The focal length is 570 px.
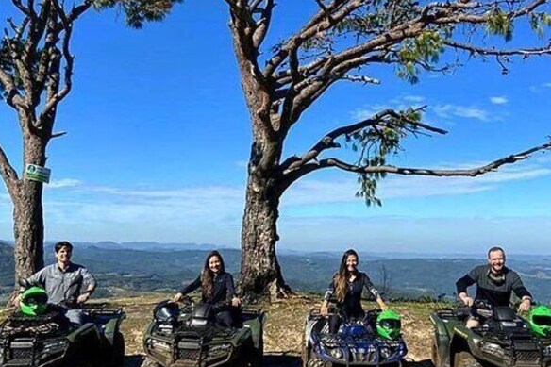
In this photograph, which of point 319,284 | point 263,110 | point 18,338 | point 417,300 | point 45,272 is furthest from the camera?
point 319,284

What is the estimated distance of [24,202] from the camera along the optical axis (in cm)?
1151

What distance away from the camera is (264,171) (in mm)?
11924

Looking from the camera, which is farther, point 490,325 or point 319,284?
point 319,284

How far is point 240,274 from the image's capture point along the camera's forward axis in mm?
12442

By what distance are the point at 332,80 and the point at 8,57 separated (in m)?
7.37

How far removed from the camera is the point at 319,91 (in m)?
11.7

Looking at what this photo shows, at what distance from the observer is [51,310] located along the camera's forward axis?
6122 millimetres

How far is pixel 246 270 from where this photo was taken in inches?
478

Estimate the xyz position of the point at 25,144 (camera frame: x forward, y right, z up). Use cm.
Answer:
(1190, -516, 79)

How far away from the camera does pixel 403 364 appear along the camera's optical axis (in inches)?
220

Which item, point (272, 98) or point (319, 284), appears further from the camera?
point (319, 284)

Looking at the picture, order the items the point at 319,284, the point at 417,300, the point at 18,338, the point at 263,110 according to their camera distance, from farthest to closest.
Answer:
the point at 319,284, the point at 417,300, the point at 263,110, the point at 18,338

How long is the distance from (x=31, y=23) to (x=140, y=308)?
651 centimetres

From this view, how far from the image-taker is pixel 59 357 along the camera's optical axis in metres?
5.65

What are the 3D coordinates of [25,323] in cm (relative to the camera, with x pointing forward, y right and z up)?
(583, -255, -143)

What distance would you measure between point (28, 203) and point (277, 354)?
6171 millimetres

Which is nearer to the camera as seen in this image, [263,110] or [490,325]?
[490,325]

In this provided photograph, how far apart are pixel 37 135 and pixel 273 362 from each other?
23.3ft

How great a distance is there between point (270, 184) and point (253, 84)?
90.6 inches

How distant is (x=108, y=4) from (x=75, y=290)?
587 cm

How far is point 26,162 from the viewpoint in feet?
38.4

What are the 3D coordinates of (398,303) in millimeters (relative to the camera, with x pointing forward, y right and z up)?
(12677, 2797, -2721)
